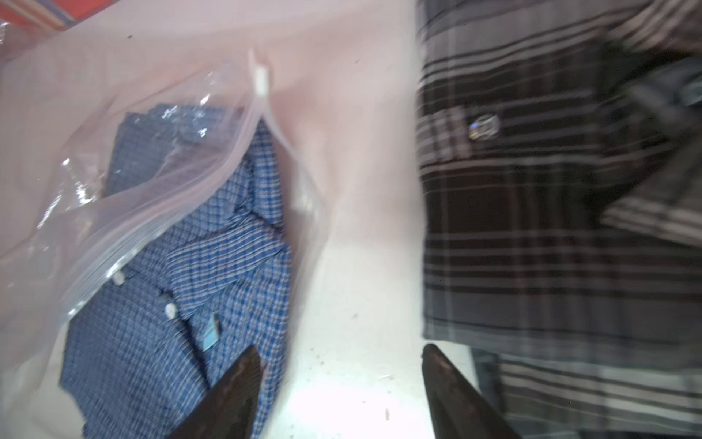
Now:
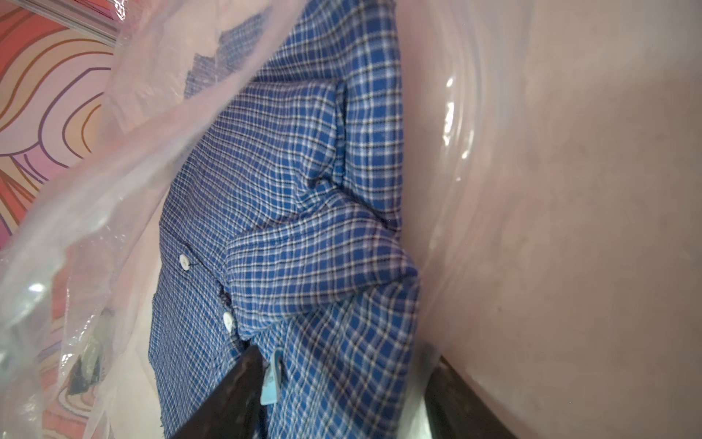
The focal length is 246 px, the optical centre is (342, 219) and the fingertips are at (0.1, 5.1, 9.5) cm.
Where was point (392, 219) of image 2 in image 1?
[279, 226]
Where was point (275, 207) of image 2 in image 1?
[209, 227]
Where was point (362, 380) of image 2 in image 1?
[268, 302]
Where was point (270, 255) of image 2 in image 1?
[207, 255]
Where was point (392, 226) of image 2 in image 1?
[278, 230]
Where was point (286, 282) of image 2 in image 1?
[221, 267]
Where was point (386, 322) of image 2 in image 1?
[277, 272]
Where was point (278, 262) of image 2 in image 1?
[214, 258]
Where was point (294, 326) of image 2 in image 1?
[226, 293]
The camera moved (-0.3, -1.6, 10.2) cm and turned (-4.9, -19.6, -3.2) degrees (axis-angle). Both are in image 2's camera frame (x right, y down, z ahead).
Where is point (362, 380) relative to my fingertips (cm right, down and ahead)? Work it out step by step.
In image 1: (268, 302)
Lens distortion: small
Corrected for the turn = (268, 302) rotated by (4.9, 19.6, 3.2) degrees = (351, 274)
Parallax in y = 274 - 380 = -106 px
Pixels from centre = 274 - 219 = 55 px
Depth = (focal length * move down - pixels from centre * move ahead) / parallax = (246 * (-1.6) - 55 * 10.2) / (-106) = (-393.6 - 561) / (-106) = -954.6 / (-106) = 9.0 cm
Right of the camera ~ 0.7 cm
Down from the camera ~ 5.5 cm
From the fingertips = (right, down, depth) - fingertips = (0.7, 5.5, 9.0) - (0.1, 5.1, 9.5) = (0.6, 0.4, -0.5) cm
Is that point where the fingertips would close? yes
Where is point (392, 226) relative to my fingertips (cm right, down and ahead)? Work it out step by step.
In image 1: (278, 230)
Lens distortion: small
Corrected for the turn = (278, 230) rotated by (4.9, 19.6, 3.2) degrees = (364, 208)
Parallax in x = 364 - 392 = -28 px
Pixels from centre = 364 - 342 = 22 px
Depth = (focal length * move right - pixels from centre * move ahead) / parallax = (246 * (-0.3) - 22 * 10.2) / (-28) = (-73.8 - 224.4) / (-28) = -298.2 / (-28) = 10.7 cm
Right of the camera = (x - centre x) * depth / focal length = (392 - 342) * 10.7 / 246 = 2.2 cm
Down from the camera = (y - centre y) * depth / focal length = (226 - 219) * 10.7 / 246 = 0.3 cm
From the fingertips = (right, down, depth) - fingertips = (2.2, 0.3, 10.7) - (0.1, 5.1, 9.5) = (2.1, -4.8, 1.2) cm
Is that point where the fingertips would close? no
